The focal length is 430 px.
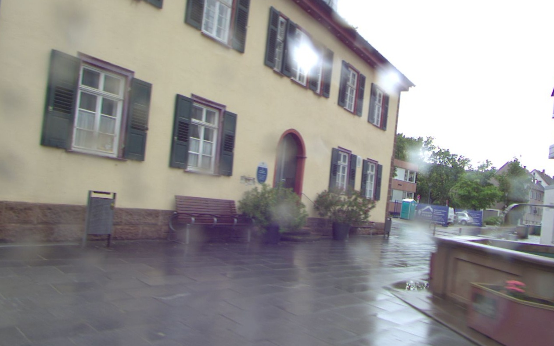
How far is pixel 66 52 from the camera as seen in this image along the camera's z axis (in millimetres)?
7676

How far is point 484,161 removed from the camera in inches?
2274

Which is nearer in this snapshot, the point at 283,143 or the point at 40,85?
the point at 40,85

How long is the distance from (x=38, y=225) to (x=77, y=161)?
4.05 ft

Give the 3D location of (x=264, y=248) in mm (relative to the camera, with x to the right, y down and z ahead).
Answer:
(-307, 1766, 10487)

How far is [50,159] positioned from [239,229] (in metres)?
5.03

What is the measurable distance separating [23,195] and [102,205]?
1.17m

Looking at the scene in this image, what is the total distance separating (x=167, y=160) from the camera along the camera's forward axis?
31.0 feet

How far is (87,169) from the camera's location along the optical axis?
802 centimetres

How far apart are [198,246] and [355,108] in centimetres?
937

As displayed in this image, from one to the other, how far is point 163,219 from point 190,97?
2709 mm

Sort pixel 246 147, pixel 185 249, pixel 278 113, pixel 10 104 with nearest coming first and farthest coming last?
pixel 10 104 < pixel 185 249 < pixel 246 147 < pixel 278 113

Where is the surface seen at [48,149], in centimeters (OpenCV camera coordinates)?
(-379, -38, 746)

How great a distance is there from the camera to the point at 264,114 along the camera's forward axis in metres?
12.1

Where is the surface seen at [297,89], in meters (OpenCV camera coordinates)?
(0.66, -2.48, 13.46)

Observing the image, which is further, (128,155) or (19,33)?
(128,155)

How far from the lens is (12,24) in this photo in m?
6.98

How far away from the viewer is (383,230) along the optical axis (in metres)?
19.6

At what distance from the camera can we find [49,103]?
24.2 ft

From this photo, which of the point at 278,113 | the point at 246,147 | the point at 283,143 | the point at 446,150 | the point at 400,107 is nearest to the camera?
the point at 246,147

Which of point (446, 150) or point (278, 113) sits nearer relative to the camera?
point (278, 113)

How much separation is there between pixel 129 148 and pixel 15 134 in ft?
6.53

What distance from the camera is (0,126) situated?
6.88 metres
